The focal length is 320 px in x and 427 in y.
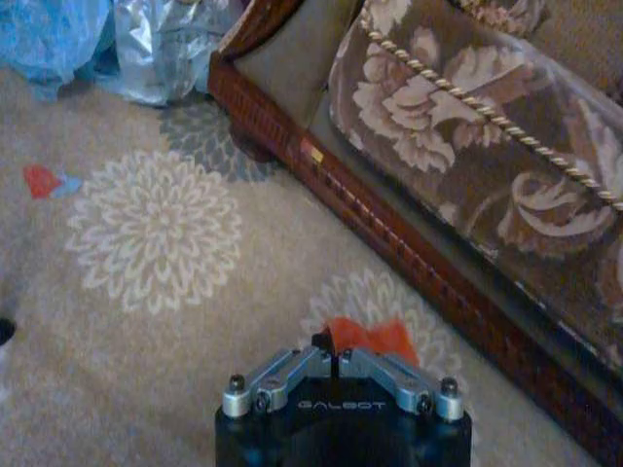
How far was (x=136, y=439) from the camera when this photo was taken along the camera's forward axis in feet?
1.545

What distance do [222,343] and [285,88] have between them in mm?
423

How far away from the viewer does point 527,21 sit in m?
0.585

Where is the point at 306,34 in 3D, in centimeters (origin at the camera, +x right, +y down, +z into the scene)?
(-2.1, -30.0, 62.3)

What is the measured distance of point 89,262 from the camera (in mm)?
564

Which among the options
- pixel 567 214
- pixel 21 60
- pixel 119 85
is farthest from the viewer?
pixel 119 85

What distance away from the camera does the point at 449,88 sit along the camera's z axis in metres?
0.491

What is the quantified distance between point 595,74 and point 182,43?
1.252m

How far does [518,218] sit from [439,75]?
215 millimetres

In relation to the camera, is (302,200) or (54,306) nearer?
(54,306)

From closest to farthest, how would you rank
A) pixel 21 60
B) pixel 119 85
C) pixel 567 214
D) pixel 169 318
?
pixel 567 214, pixel 169 318, pixel 21 60, pixel 119 85

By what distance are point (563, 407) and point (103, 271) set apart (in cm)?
96.3

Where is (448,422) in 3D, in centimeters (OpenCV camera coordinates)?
(5.0, 5.3, 12.0)

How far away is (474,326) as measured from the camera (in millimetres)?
716

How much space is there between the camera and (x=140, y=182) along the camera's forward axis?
0.686m

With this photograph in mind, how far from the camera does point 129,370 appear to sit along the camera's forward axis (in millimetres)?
510

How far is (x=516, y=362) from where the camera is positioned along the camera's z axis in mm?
703

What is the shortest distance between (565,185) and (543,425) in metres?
0.567

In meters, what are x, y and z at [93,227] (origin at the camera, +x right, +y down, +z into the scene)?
(-0.424, -0.015, 0.598)

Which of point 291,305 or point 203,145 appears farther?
point 203,145

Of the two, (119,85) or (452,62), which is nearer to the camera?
(452,62)

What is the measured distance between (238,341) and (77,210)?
0.361 meters

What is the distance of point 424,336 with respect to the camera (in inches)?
31.36
